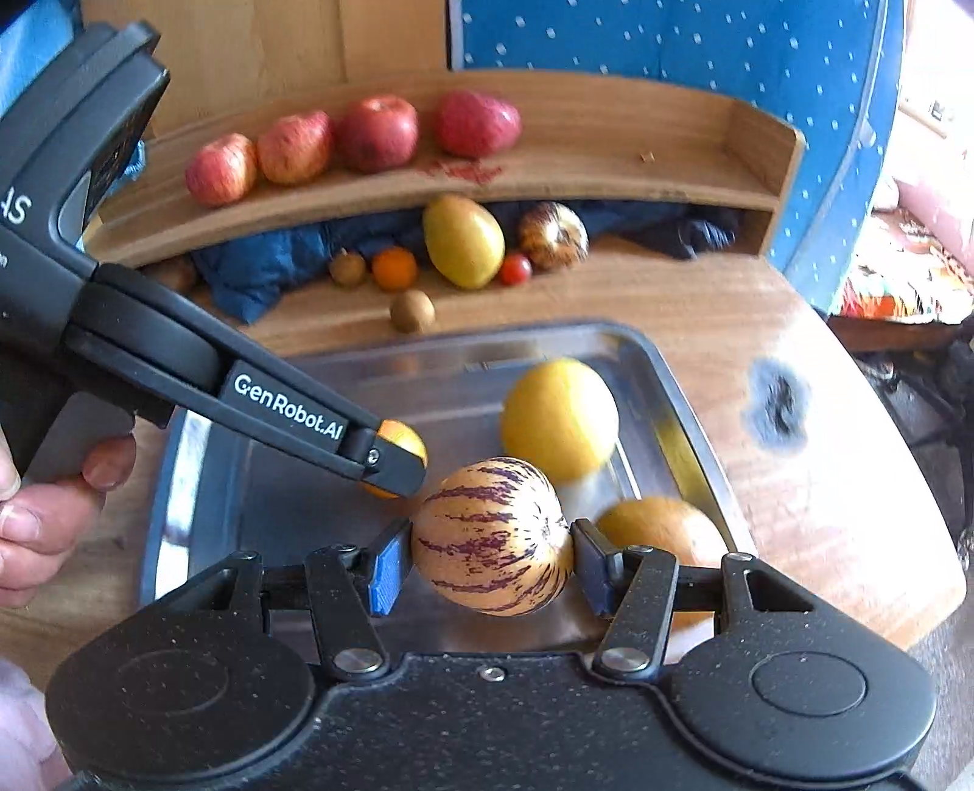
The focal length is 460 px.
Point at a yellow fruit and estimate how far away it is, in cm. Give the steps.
Location: (560, 418)
Opposite edges: (513, 388), (612, 452)
Apparent span = √((612 − 513)² + (452 − 388)²) = 118 px
True span ≈ 5.5 cm
Distance from the camera = focal length × true span / apparent span = 460 × 5.5 / 118 = 21.4 cm
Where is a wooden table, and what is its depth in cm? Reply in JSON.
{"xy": [790, 534], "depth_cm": 20.7}
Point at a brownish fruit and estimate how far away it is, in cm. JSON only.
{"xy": [663, 527], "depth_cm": 16.2}
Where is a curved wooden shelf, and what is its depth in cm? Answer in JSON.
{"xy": [608, 165], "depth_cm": 32.8}
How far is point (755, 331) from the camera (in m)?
0.305
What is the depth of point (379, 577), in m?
0.101
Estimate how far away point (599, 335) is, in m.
0.281
